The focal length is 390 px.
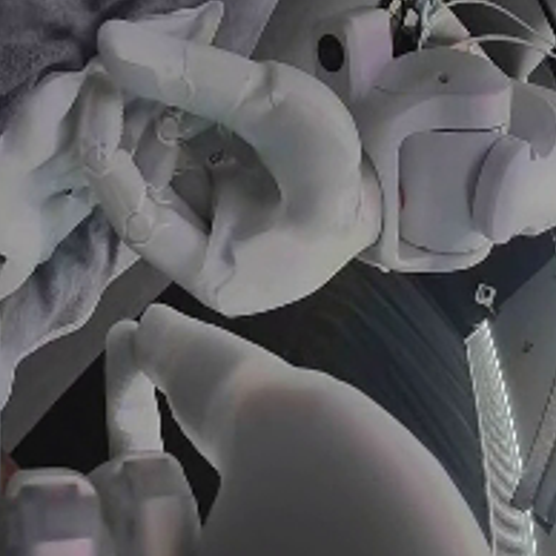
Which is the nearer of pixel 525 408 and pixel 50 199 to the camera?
pixel 50 199

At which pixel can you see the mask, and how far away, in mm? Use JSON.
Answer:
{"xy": [30, 219], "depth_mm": 171}

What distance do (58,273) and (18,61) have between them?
0.15 metres

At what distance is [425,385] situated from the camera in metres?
1.83

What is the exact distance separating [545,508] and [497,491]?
1215 mm

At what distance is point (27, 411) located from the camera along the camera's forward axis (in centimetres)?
31.8

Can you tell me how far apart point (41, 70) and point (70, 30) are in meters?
0.02

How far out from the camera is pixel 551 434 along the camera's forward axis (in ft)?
2.32

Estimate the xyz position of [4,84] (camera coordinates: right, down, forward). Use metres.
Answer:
(-0.097, -0.067, 0.122)

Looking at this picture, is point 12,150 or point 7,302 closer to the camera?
point 12,150

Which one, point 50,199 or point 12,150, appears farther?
point 50,199

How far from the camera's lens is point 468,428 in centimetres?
189.1

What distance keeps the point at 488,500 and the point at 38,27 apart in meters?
2.04

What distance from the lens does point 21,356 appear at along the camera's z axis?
244 mm

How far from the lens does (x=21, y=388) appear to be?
0.921 ft

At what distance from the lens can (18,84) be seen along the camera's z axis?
0.422ft

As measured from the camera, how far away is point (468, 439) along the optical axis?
182.0 cm

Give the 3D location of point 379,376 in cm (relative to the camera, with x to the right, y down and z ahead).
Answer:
(43.7, 31.8, 160.5)
